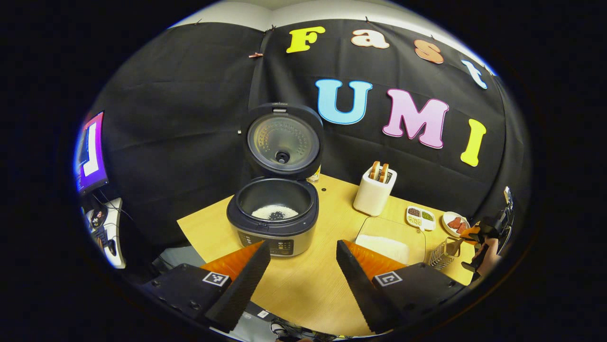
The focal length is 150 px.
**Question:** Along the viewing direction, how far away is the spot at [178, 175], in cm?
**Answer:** 65.4

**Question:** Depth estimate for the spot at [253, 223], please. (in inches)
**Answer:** 11.6

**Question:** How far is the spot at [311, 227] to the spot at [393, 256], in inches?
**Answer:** 10.6

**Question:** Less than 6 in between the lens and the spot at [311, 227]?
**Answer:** no

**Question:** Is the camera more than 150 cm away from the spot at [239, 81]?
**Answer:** no

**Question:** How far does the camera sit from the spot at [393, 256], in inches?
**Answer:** 12.2

